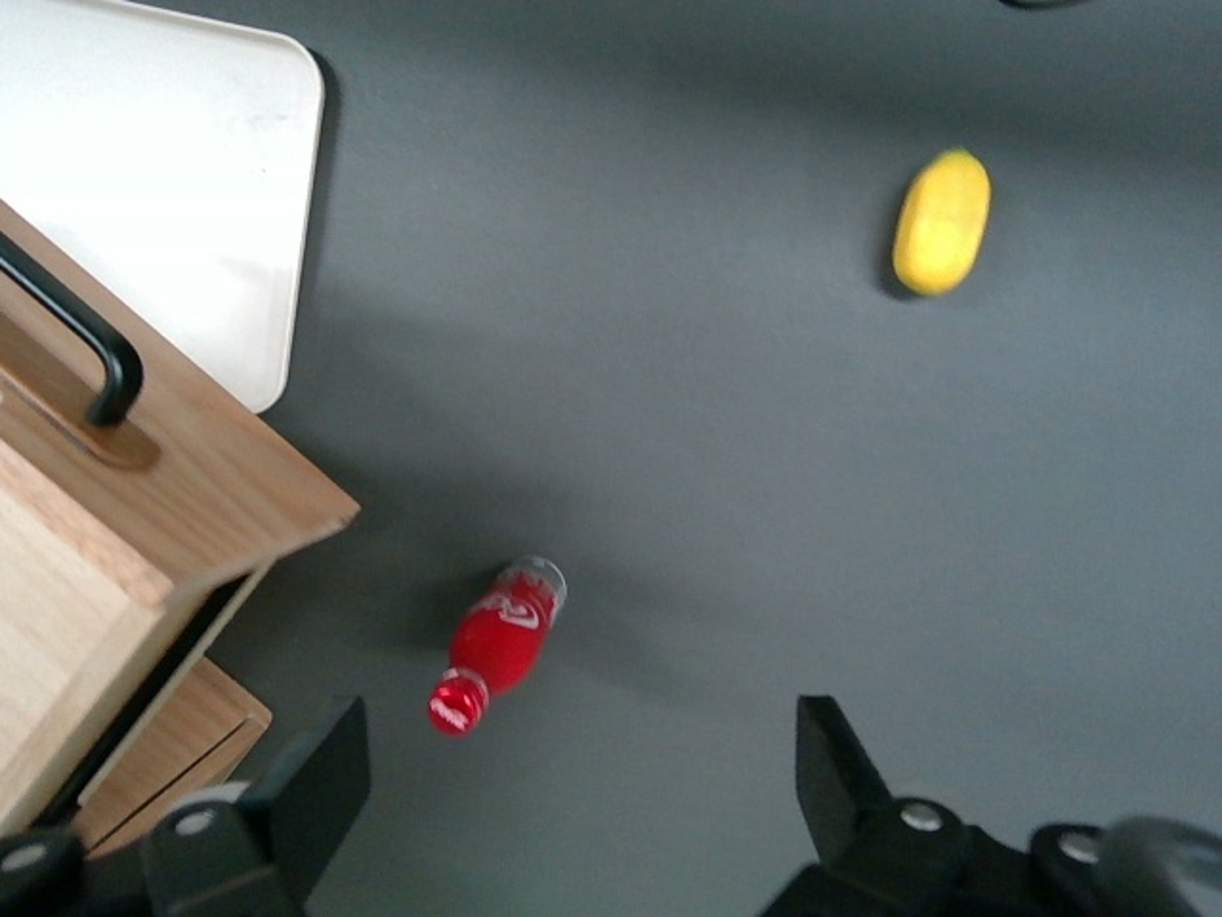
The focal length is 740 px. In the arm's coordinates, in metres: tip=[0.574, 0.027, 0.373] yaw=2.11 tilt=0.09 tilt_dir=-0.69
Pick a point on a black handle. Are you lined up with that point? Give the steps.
Black handle: at (121, 362)
Going straight down, the gripper lands at: (655, 447)
Error right in the image: about -0.191 m
Error up in the image: about 0.074 m
Image right, in the arm's axes = (cos(yaw), sin(yaw)) = (cos(2.11), sin(2.11)) = (-0.513, 0.858)
Image up, in the arm's axes = (-sin(yaw), cos(yaw)) = (-0.858, -0.513)
Move = error right * image right + error up * image up = -0.191 * (-0.513, 0.858) + 0.074 * (-0.858, -0.513) = (0.034, -0.202) m
Goal = tip + move = (0.574, 0.027) + (0.034, -0.202) = (0.608, -0.175) m
Distance to move = sqrt(0.034^2 + (-0.202)^2) = 0.205 m
Lined up (within 0.02 m)? 0.205 >= 0.02, so no
